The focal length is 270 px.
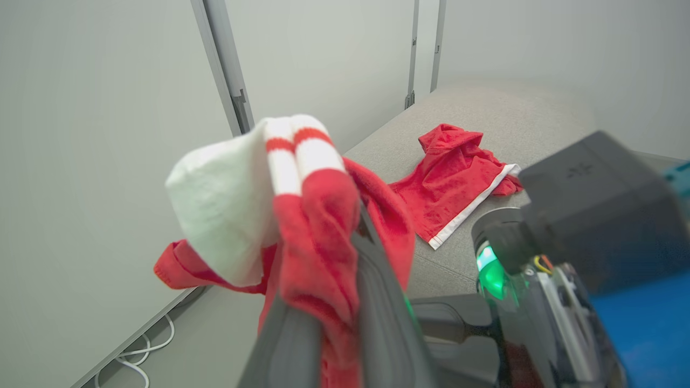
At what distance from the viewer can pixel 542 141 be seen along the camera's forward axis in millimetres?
594

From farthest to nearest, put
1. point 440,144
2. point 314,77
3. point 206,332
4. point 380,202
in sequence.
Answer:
1. point 314,77
2. point 206,332
3. point 440,144
4. point 380,202

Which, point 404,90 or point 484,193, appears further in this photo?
point 404,90

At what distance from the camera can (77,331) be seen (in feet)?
1.624

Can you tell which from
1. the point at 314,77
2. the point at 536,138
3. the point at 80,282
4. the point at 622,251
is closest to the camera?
the point at 622,251

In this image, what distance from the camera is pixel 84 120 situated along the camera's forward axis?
430 millimetres

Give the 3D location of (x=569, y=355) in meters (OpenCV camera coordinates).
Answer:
(0.078, 0.059, 0.088)

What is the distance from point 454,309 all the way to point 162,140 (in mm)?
630

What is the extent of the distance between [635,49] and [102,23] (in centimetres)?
151.3

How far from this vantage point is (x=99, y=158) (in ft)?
1.524

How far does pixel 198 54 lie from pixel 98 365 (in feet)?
2.364

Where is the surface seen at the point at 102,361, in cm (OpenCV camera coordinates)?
(-54.4, 39.2, 54.8)

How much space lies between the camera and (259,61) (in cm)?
68.4

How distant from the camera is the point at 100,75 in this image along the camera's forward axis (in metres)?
0.433

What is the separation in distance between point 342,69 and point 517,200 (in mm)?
772

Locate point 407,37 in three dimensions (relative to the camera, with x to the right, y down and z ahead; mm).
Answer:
(311, -760, 1329)

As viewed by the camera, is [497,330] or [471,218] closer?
[497,330]

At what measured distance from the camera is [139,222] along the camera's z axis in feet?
1.808

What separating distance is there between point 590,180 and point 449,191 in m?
0.376

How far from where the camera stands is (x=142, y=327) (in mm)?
610

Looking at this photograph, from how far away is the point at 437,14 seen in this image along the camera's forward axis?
1.249 metres

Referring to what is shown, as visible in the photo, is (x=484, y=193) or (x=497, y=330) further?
(x=484, y=193)

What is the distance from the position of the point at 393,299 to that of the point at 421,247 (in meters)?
0.367
